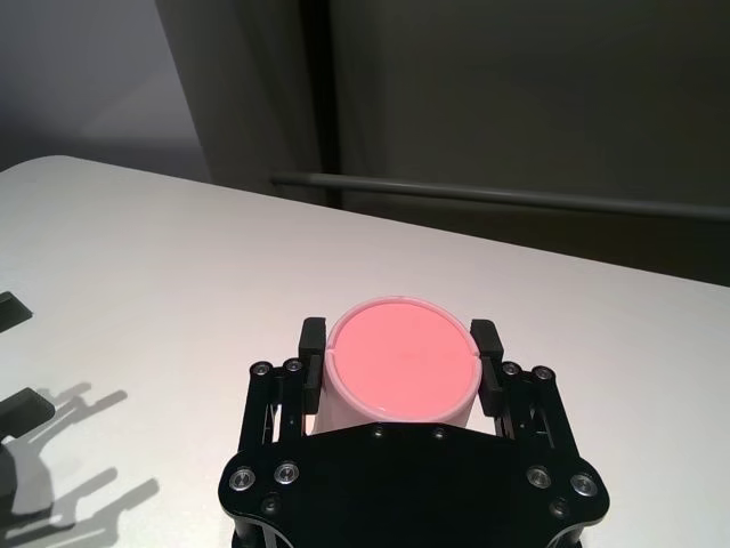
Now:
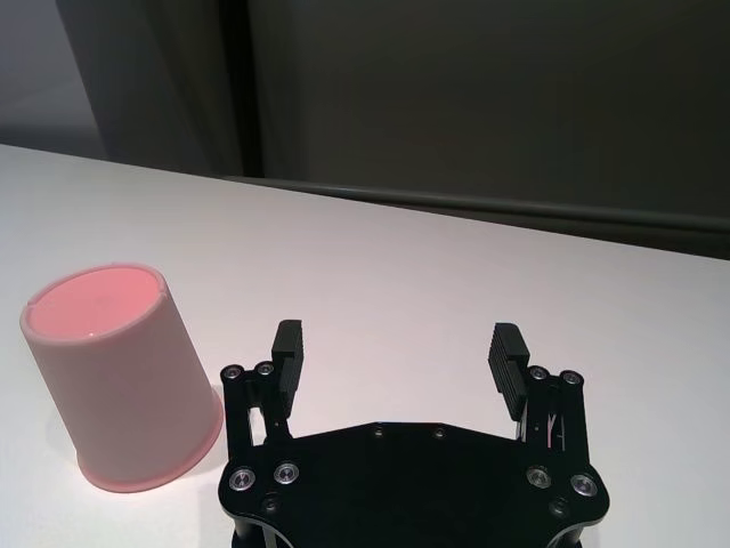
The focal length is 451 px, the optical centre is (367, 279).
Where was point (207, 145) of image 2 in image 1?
[289, 138]
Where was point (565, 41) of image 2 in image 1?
[688, 16]
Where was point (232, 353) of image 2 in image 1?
hidden
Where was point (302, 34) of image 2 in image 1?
[387, 19]
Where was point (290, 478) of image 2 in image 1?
on the gripper
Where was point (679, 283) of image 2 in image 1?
out of view
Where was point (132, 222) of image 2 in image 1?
[260, 265]
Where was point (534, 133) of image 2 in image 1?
[637, 118]
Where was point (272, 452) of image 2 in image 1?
on the gripper
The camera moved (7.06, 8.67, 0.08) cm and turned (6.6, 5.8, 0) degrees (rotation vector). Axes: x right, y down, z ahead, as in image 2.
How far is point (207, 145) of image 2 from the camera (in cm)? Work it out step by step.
Same point in image 1: (289, 138)
Lens distortion: small
With the camera's turn undone = (289, 138) rotated by (-6.6, -5.8, 0) degrees = (244, 191)
Disparity in y = 191 - 145 = 46 px
Pixels from centre = 191 - 279 = -88 px
Depth = (focal length * move down - pixels from centre * move ahead) / disparity = (451 * 8.67 - (-88) * 0.08) / 46 = (3910.17 - (-7.04)) / 46 = 3917.21 / 46 = 85.2 cm
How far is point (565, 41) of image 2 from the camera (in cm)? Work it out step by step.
Same point in image 1: (688, 16)
Lens distortion: small
With the camera's turn undone = (688, 16) rotated by (-6.6, -5.8, 0) degrees = (609, 95)
Disparity in y = 95 - 41 = 54 px
Pixels from centre = 95 - 279 = -184 px
Depth = (focal length * move down - pixels from centre * move ahead) / disparity = (451 * 8.67 - (-184) * 0.08) / 54 = (3910.17 - (-14.72)) / 54 = 3924.89 / 54 = 72.7 cm
